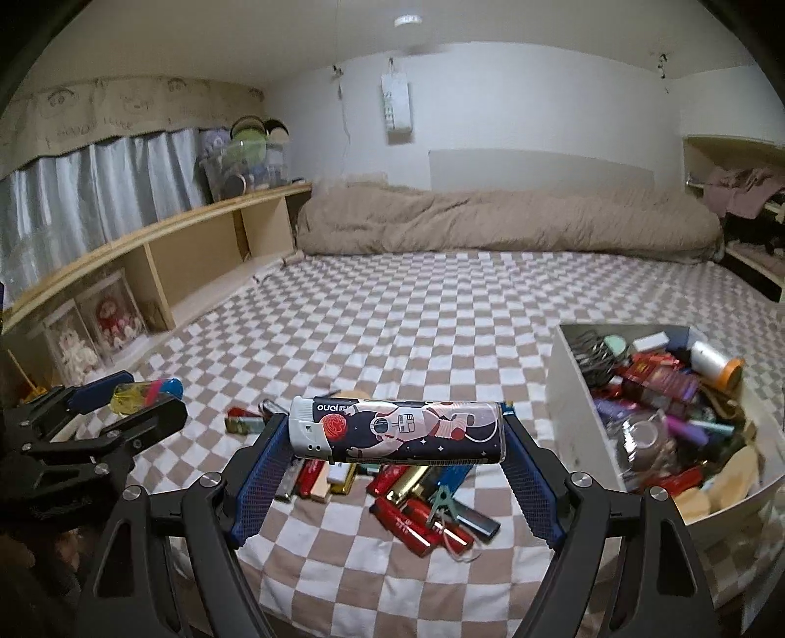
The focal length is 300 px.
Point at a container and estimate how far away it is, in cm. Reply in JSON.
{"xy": [238, 169], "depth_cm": 88.3}
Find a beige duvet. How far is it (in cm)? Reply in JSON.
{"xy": [355, 218], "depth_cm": 112.5}
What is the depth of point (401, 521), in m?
0.258
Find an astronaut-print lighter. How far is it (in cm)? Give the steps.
Pixel: (328, 428)
Endpoints: (396, 463), (398, 401)
Size in pixels = √((398 - 396)² + (463 - 401)²) = 62 px
Physical size ≈ 2.3 cm
Distance = focal length × physical size / size in pixels = 300 × 2.3 / 62 = 11.1 cm
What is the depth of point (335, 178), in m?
1.252
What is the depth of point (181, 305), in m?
0.839
